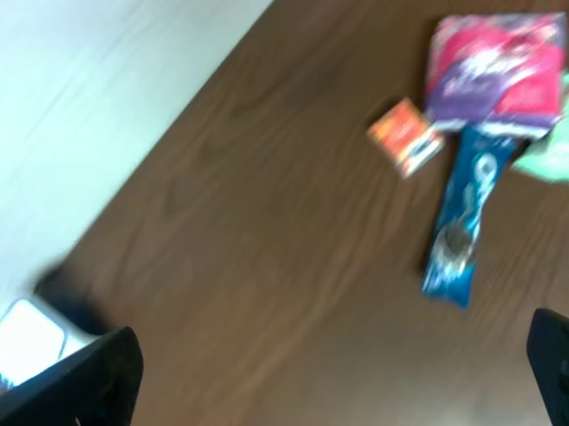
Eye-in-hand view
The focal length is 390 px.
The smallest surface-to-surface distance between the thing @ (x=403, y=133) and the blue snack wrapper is 1.8 centimeters.
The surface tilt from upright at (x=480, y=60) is 86 deg.
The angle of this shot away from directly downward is 23 deg.
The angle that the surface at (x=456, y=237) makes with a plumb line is 65 deg.
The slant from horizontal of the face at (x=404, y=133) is 6 deg.
